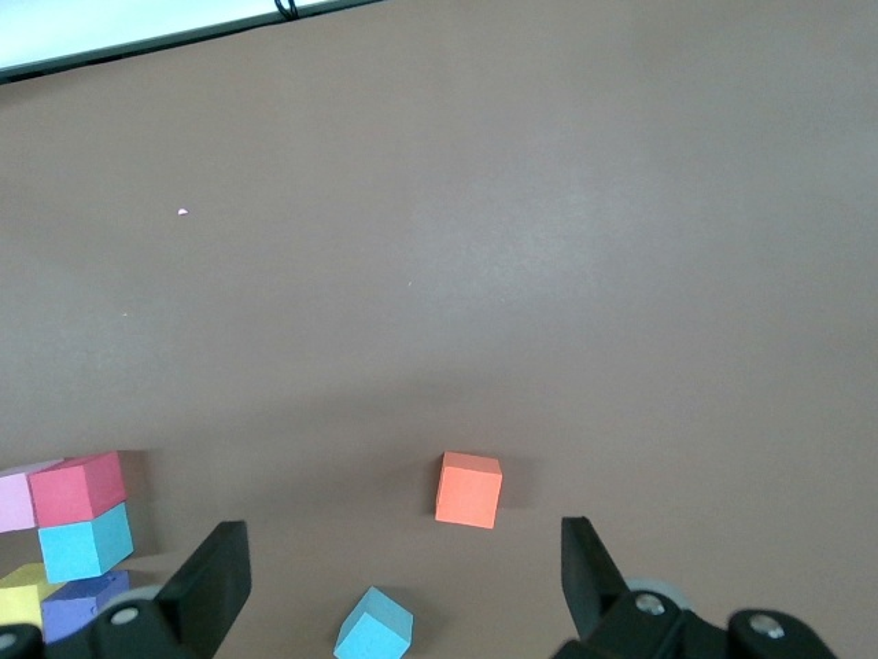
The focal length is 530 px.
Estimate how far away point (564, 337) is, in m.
0.604
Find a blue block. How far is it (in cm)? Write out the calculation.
Location: (84, 549)
Edge pixels: (80, 522), (96, 576)
Size in the image = √((96 - 80)² + (576 - 522)²) = 56 px
Physical size ≈ 6.0 cm
Depth = focal length × physical size / size in the image = 530 × 6.0 / 56 = 56.8 cm
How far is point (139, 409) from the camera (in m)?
0.615
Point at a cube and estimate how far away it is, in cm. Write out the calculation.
Location: (468, 497)
Edge pixels: (463, 523), (474, 457)
Size in the image = √((474 - 463)² + (523 - 457)²) = 67 px
Physical size ≈ 7.0 cm
Depth = focal length × physical size / size in the image = 530 × 7.0 / 67 = 55.4 cm
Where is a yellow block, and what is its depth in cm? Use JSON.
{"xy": [25, 586], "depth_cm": 57.2}
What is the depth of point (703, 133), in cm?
59.1
